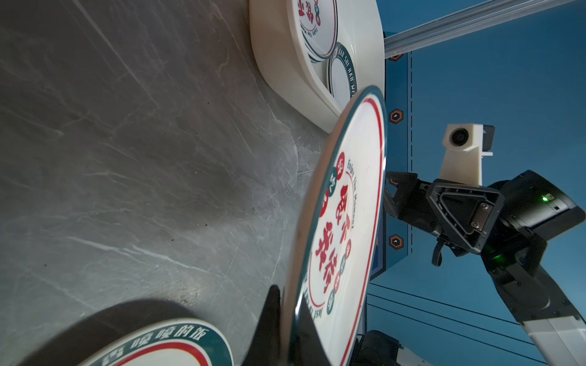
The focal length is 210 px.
Let me know whether the spot at pixel x=146, y=103 is farther from the camera than 7.7 cm.
yes
is the spot at pixel x=423, y=102 more distant from the lens than the spot at pixel x=213, y=79
yes
what depth is the spot at pixel x=302, y=270 at
Use cm. A rough figure will do.
Looks like 7 cm.
Distance from camera: which is greater, the spot at pixel x=168, y=269 or the spot at pixel x=396, y=300?
The spot at pixel x=396, y=300 is the farther one.
At what distance from the camera does the spot at pixel x=89, y=318 appear? Use cm. A rough figure will do.
That's 15 cm.
